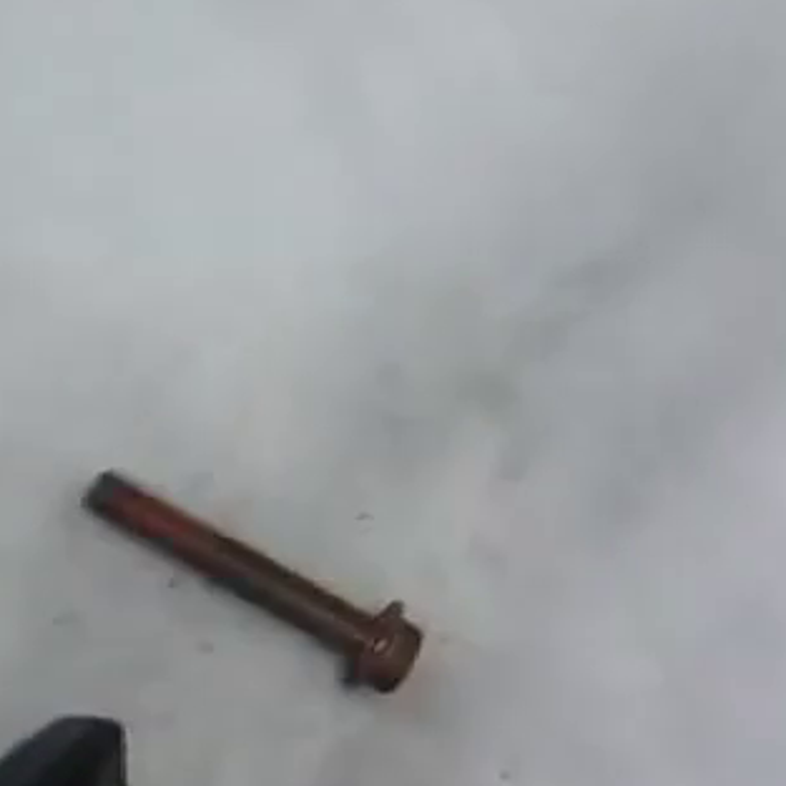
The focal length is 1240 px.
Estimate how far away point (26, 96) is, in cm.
27.1
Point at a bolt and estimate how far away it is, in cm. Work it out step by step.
Position in the image: (257, 578)
Edges: (101, 519), (413, 662)
Apparent size = √((413 - 101)² + (662 - 519)²) = 343 px
Real size ≈ 6.9 cm
Distance = focal length · real size / apparent size = 1240 · 6.9 / 343 = 24.9 cm
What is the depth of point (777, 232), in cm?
36.1
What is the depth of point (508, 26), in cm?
34.2
